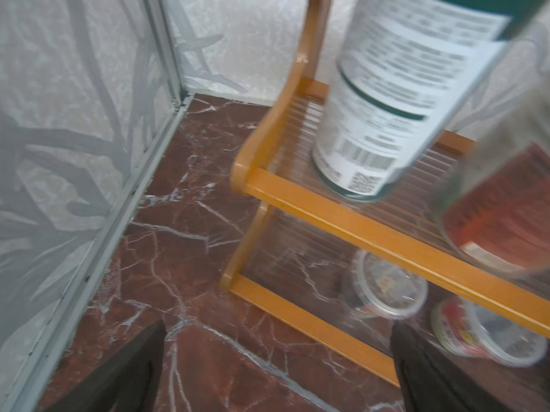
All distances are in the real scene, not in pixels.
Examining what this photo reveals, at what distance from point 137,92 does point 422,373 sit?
1.569 feet

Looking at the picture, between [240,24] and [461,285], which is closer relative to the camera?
[461,285]

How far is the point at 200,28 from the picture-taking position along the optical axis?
15.72 inches

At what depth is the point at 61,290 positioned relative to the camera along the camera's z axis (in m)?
0.298

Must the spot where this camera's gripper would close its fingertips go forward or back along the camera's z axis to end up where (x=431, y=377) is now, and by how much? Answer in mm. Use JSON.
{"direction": "back", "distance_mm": 25}

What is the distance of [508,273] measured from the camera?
0.140 meters

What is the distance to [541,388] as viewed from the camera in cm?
25.7

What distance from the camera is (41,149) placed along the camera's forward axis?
250 millimetres

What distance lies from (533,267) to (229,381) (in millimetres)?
256

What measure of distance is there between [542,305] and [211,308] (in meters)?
0.269

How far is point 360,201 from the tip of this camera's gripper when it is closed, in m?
0.107

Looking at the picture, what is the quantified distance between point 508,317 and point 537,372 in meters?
0.248

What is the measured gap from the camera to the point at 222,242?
0.308 meters

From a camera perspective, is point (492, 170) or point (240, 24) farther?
point (240, 24)

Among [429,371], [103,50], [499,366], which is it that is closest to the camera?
[429,371]

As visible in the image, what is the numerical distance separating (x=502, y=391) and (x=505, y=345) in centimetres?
10.3

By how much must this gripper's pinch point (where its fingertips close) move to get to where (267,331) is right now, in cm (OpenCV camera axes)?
(-0.9, 8.2, 16.5)

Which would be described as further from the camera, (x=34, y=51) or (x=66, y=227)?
(x=66, y=227)

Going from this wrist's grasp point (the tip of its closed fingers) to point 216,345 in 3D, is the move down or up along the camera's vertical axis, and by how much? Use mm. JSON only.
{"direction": "down", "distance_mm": 91}

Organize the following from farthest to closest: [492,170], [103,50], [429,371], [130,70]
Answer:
[130,70], [103,50], [492,170], [429,371]

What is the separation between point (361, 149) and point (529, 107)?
0.247 ft

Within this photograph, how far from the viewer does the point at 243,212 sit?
333 millimetres

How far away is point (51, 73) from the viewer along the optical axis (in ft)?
0.817

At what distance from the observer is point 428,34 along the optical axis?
87mm

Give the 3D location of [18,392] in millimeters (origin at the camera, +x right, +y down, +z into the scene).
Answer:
(-270, 184, 244)

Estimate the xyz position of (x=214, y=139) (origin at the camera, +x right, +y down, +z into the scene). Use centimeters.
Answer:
(-10.5, -10.8, 39.9)

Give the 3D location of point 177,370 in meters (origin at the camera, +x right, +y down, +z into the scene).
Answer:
(-0.099, 0.157, 0.236)
